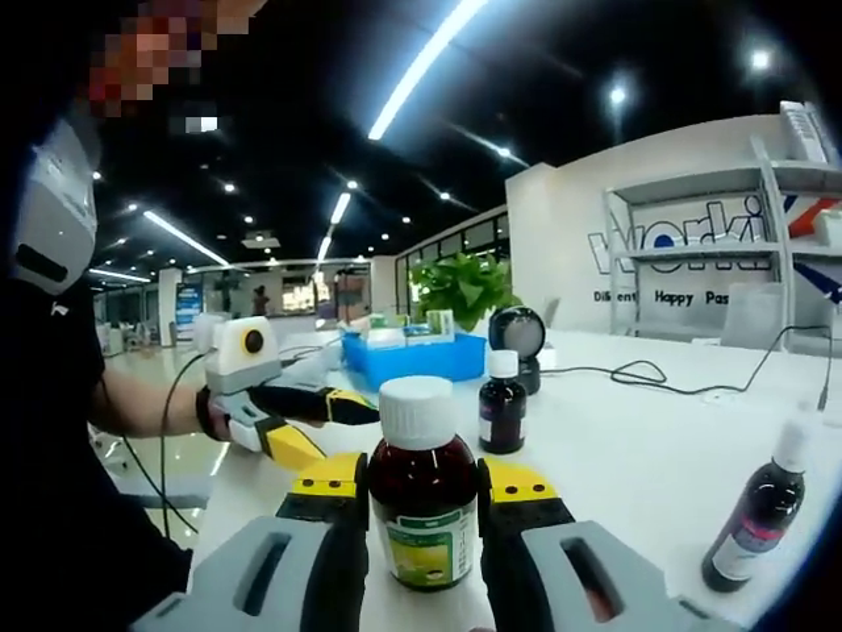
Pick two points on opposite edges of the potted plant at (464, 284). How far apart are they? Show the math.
True span ≈ 22.8 cm
Endpoints: (457, 254), (475, 327)
Span in the image = √((475 - 457)² + (327 - 254)²) = 75 px
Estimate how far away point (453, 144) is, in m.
2.772
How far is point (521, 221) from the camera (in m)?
3.265
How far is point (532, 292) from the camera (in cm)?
320.4
